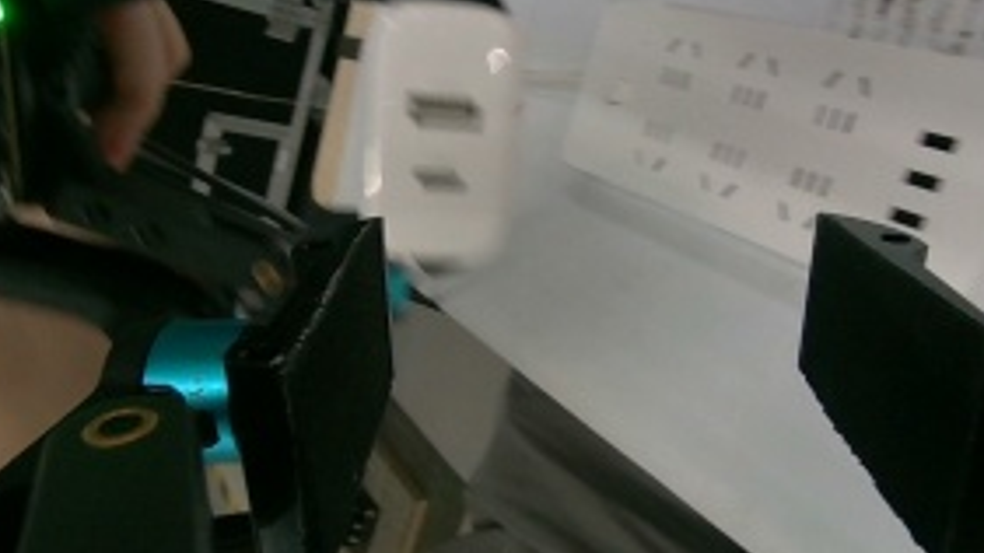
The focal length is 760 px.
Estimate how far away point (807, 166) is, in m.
0.300
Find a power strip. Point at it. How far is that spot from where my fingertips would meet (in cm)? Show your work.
Where the fingertips would meet: pixel (584, 316), depth ≈ 11.2 cm
Power strip: pixel (758, 124), depth ≈ 31.8 cm
Ahead = object depth − fingertip depth = 31.8 − 11.2 = 20.6 cm
Right of the fingertips ≈ 8.9 cm
Down from the fingertips ≈ -6.8 cm
Distance = √(ahead² + right² + down²) = √(20.6² + 8.9² + (-6.8)²) = 23.4 cm
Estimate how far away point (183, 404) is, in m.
0.069
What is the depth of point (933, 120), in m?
0.265
